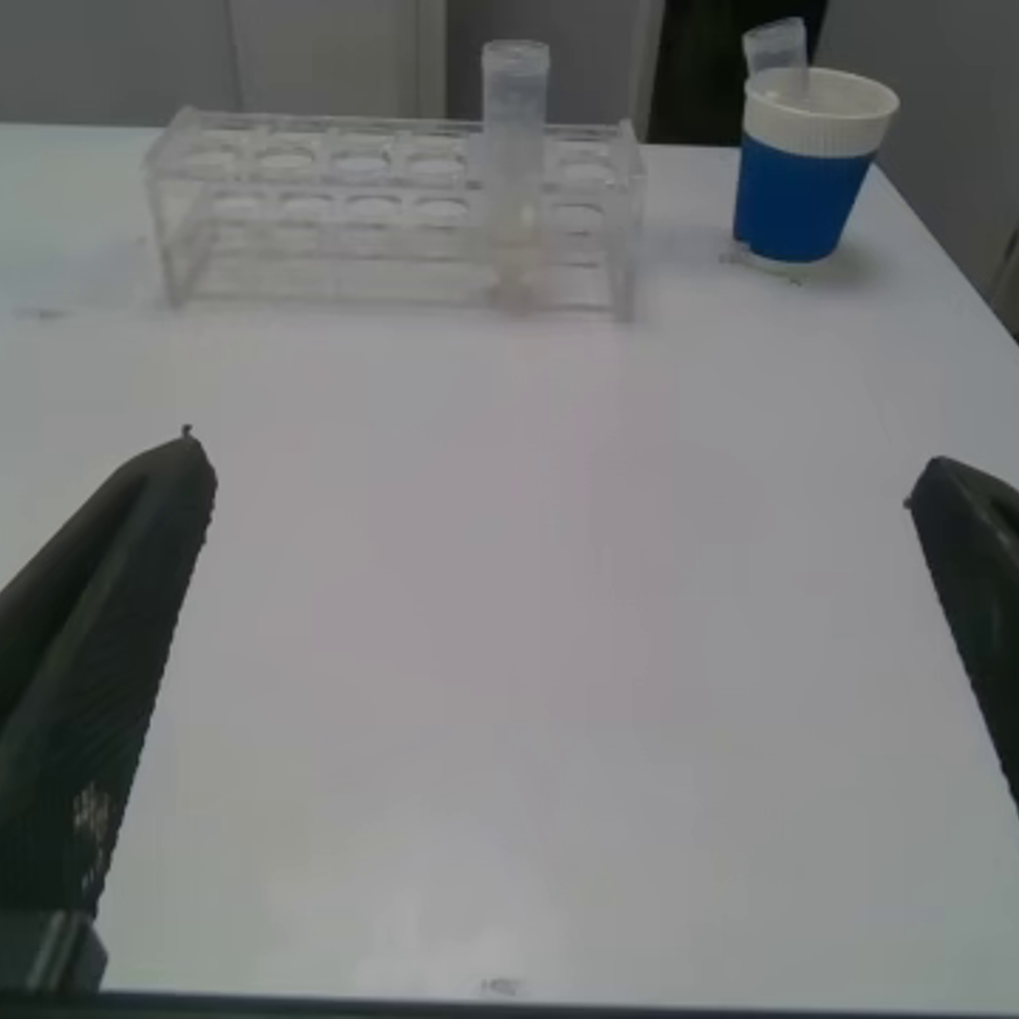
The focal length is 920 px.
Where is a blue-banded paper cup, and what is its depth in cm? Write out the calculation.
Position in the image: (816, 131)
Edge pixels: (807, 262), (824, 70)
Size in pixels = sqrt((824 - 807)^2 + (262 - 70)^2) = 193 px
Physical size ≈ 10.4 cm
Depth = focal length * physical size / size in pixels = 920 * 10.4 / 193 = 49.6 cm
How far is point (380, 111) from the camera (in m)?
1.103
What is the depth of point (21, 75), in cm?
131.3
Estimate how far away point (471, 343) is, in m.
0.451
